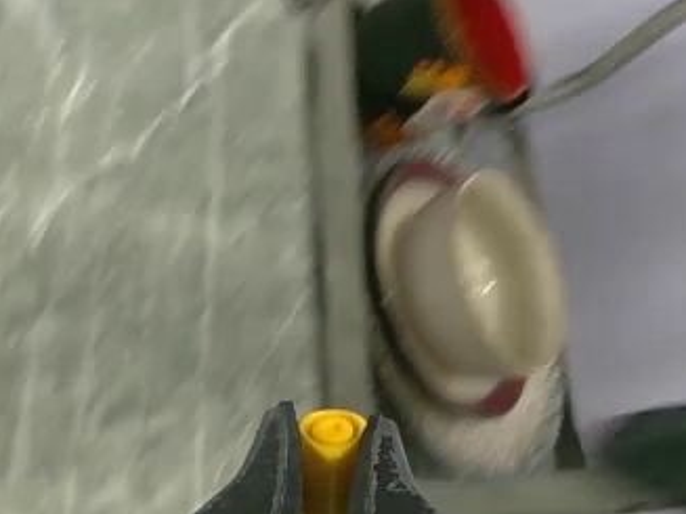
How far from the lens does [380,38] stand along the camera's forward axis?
0.581m

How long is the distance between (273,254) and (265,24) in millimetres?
178

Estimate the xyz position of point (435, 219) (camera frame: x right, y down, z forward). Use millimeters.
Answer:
(60, -24, 536)

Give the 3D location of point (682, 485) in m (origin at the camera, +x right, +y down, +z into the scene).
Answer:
(0.064, 0.043, 0.147)

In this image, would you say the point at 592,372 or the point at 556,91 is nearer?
the point at 556,91

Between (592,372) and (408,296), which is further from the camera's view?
(592,372)

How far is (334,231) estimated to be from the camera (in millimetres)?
557

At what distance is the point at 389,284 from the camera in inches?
21.34

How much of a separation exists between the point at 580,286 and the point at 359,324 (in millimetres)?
393

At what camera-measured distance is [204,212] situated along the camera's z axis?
1.616 feet

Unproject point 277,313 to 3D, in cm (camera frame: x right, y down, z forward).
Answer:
(-4.1, 3.7, 52.2)

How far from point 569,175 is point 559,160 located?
1.9 centimetres

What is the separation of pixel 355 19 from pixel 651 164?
356 mm

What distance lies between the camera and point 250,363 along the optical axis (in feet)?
1.599

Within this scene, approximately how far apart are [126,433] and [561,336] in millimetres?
328

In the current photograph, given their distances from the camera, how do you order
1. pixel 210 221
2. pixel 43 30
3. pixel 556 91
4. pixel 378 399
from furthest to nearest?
pixel 556 91 > pixel 378 399 > pixel 210 221 > pixel 43 30

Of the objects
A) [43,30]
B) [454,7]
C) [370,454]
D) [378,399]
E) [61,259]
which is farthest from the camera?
[454,7]

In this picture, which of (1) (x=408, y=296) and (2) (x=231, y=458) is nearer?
(2) (x=231, y=458)

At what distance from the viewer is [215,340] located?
18.43 inches

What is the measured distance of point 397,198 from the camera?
575 mm

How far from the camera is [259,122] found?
563 millimetres

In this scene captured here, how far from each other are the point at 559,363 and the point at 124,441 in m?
0.430

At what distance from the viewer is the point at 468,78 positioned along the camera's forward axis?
1.835ft
